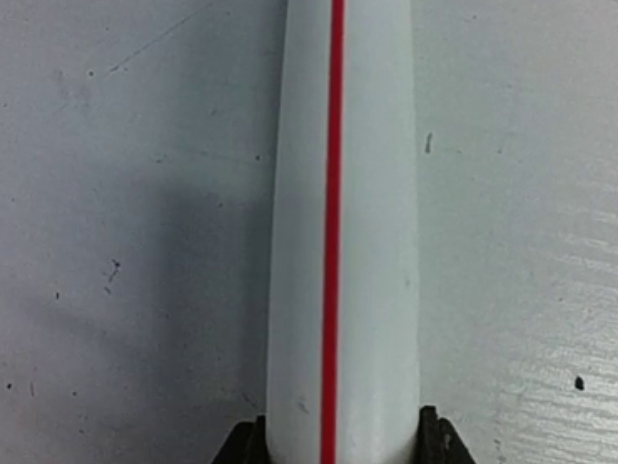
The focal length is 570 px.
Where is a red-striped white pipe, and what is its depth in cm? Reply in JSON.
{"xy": [341, 393], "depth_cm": 8.7}
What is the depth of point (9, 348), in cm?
11.2
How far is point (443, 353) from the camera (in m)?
0.100
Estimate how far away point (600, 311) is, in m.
0.097
